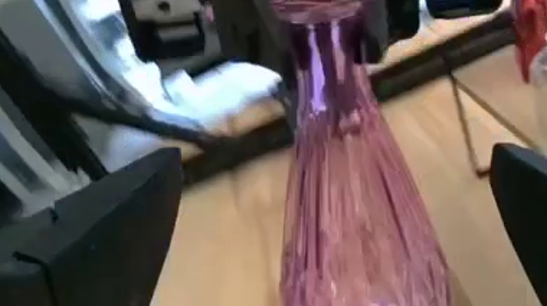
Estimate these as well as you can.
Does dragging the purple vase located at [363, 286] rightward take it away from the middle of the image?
Yes.
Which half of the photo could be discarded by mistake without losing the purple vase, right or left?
Left.
